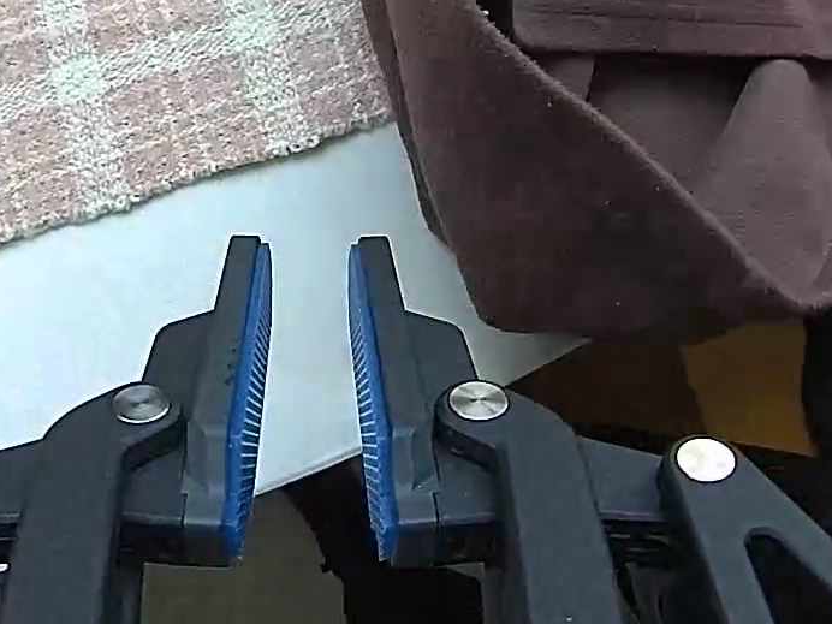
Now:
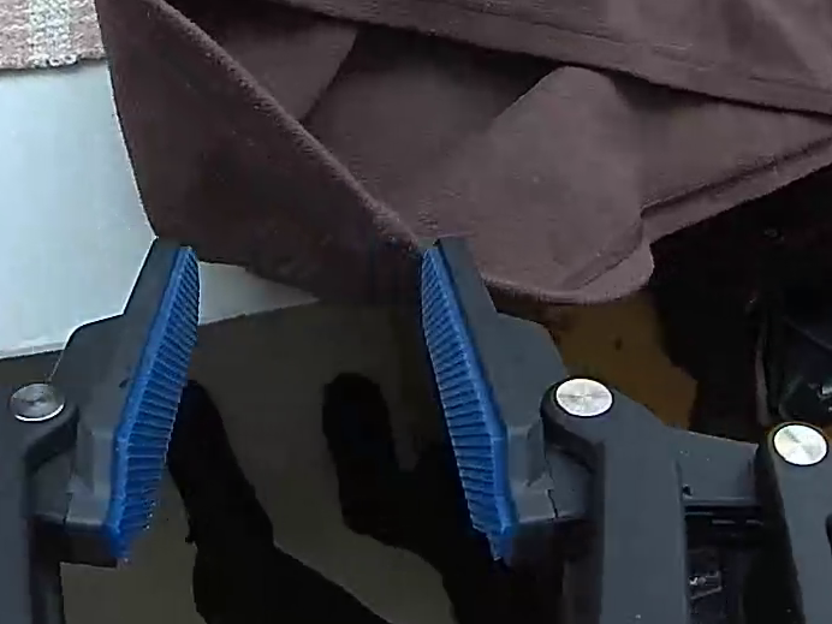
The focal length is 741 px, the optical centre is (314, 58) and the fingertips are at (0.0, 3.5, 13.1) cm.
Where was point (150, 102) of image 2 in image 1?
[529, 185]
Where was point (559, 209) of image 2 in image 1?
[797, 201]
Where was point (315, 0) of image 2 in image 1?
[559, 37]
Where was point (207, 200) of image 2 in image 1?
[565, 274]
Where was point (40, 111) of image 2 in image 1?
[289, 203]
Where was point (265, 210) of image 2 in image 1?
[616, 270]
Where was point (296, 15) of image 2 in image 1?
[546, 55]
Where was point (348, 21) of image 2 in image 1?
[588, 52]
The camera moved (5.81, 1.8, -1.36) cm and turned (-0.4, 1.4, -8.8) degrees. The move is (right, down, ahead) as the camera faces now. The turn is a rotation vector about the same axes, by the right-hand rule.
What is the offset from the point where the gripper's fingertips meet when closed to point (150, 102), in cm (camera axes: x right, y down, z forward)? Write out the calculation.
Match in image 1: (529, 185)
Lens distortion: small
Without the rotation = (529, 185) rotated by (0.4, -1.4, 8.8) degrees = (488, 209)
Disparity in x = 488 − 150 = 338 px
Pixels from centre = 488 − 314 = 174 px
Depth = (focal length × move right − pixels from centre × move ahead) ÷ disparity = (741 × 5.81 − 174 × (-1.36)) ÷ 338 = (4305.21 − (-236.64)) ÷ 338 = 4541.85 ÷ 338 = 13.4 cm
Right of the camera = (x − centre x) × depth ÷ focal length = (150 − 314) × 13.4 ÷ 741 = -3.0 cm
Down from the camera = (y − centre y) × depth ÷ focal length = (102 − 58) × 13.4 ÷ 741 = 0.8 cm
From the fingertips = (right, down, depth) − fingertips = (-3.0, 0.8, 13.4) − (0.0, 3.5, 13.1) = (-3.0, -2.7, 0.3) cm
Between the fingers? no
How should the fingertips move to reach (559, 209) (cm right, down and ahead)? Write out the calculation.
Match in image 1: (797, 201)
Lens distortion: too large to triangulate
Estimated depth ≈ 20.1 cm
Right of the camera ≈ 7.0 cm
Down from the camera ≈ 4.3 cm
From the fingertips = (right, down, depth) − fingertips = (7.0, 4.3, 20.1) − (0.0, 3.5, 13.1) = (7.0, 0.8, 7.0) cm
Between the fingers? no
